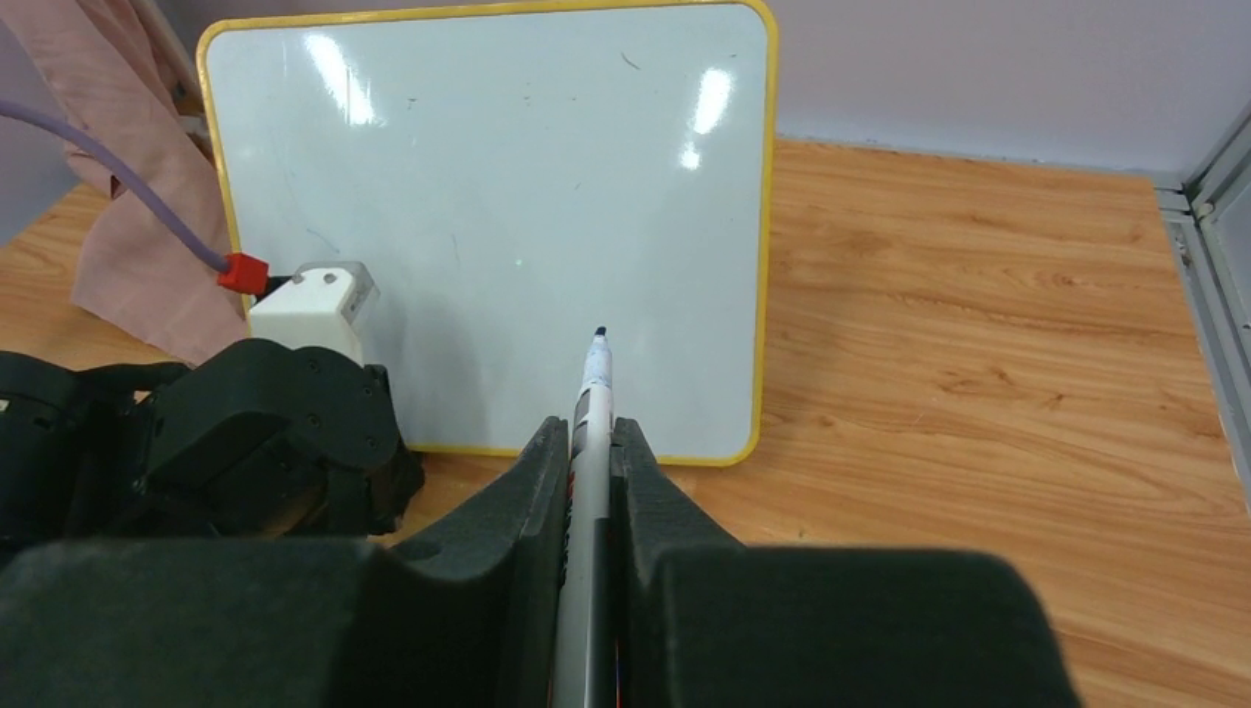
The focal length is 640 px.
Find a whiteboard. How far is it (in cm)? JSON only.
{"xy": [514, 151], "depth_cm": 37.3}
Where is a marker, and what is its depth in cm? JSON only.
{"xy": [584, 674], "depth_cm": 8.6}
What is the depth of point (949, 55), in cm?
58.1
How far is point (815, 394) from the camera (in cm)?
47.4
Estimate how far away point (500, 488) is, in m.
0.10
